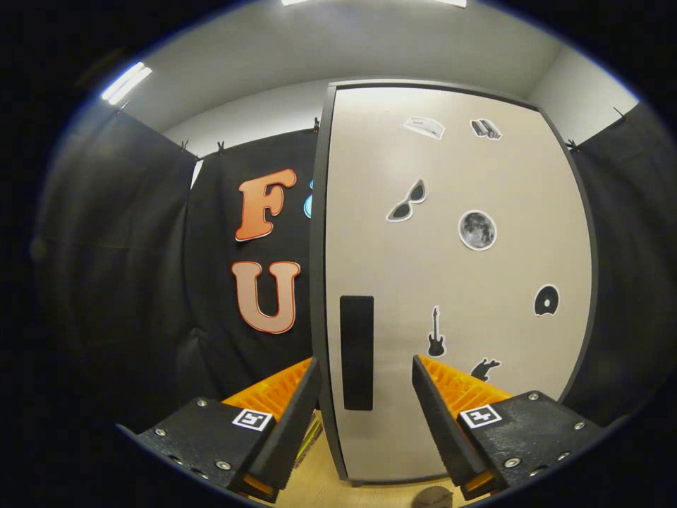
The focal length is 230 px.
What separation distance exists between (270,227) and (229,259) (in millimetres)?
238

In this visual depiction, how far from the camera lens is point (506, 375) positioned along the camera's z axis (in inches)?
6.76

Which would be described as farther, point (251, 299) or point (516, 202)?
point (251, 299)

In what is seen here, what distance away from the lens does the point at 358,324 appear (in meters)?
0.211

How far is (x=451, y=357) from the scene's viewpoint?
19.0cm

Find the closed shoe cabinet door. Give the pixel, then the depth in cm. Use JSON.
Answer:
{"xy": [453, 281], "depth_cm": 20.1}

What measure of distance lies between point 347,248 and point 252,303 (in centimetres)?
72.5

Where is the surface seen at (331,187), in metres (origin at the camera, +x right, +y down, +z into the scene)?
(-0.009, -0.081, 0.238)

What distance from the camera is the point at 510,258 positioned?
7.57 inches

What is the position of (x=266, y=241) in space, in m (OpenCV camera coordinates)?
(-0.278, -0.055, 0.857)

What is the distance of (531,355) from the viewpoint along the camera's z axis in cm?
16.9

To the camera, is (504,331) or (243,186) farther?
(243,186)

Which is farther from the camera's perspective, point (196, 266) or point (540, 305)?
point (196, 266)

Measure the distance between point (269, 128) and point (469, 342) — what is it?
134.5 centimetres

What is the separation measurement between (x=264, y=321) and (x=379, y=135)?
789mm

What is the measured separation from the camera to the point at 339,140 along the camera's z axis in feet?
0.809

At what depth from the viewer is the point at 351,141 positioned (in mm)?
243

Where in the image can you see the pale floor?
[326, 490]

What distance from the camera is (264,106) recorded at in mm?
1142
